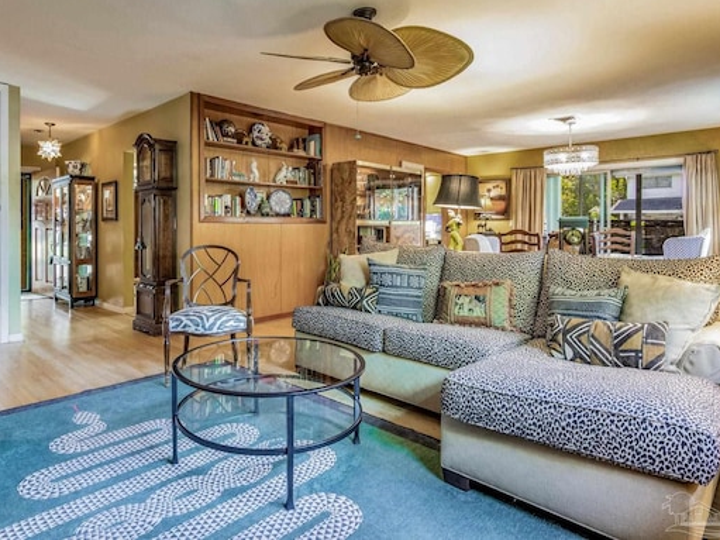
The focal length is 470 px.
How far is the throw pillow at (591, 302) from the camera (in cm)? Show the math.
Endpoints: (547, 303), (623, 304)
Actual size ≈ 37.0 cm
Apparent size = sqrt((623 - 547)^2 + (304 - 303)^2) = 76 px
Depth = focal length * actual size / apparent size = 470 * 37.0 / 76 = 228.8 cm
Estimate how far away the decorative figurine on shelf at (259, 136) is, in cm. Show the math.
Endpoints: (261, 121), (261, 148)
Actual size ≈ 29.3 cm
Apparent size = 148 - 121 = 27 px
Depth = focal length * actual size / apparent size = 470 * 29.3 / 27 = 510.0 cm
